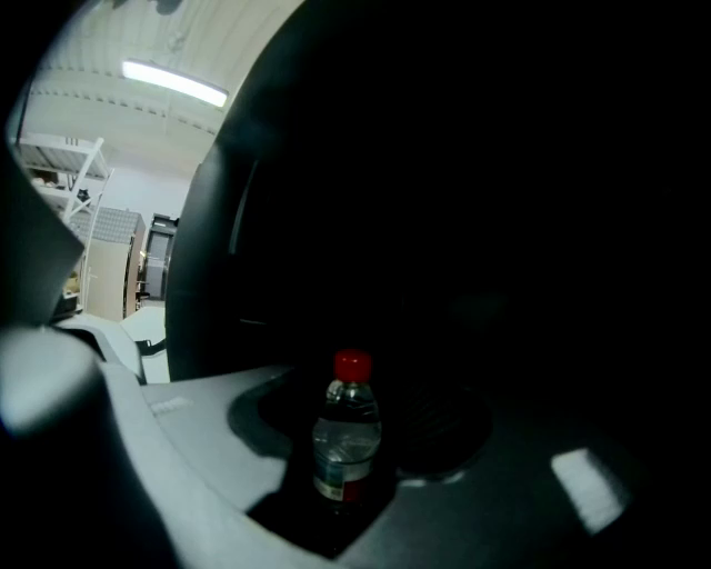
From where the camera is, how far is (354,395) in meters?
0.120

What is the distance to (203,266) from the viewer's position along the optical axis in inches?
3.58

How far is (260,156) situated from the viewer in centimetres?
11.3

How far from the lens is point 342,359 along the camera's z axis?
11.8cm

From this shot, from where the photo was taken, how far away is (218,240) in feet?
0.322

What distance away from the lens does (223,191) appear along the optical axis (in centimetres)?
9.8

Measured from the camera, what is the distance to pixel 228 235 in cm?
10.3
